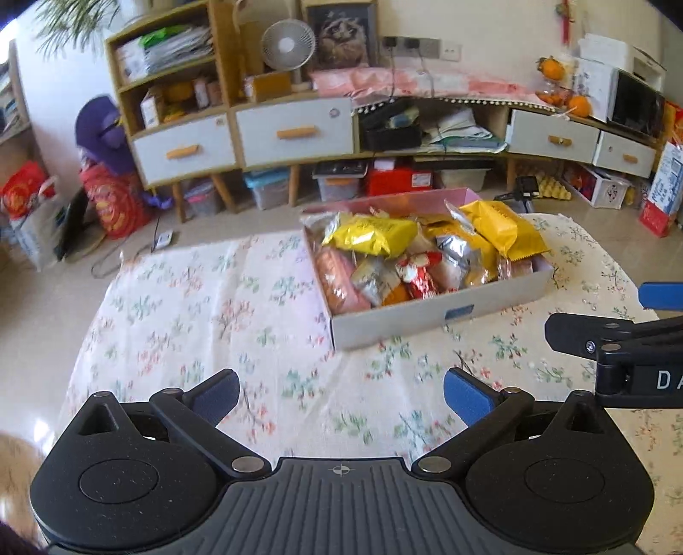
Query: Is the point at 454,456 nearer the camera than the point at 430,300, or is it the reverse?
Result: the point at 454,456
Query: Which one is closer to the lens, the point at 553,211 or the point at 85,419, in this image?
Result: the point at 85,419
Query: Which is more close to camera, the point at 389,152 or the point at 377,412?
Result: the point at 377,412
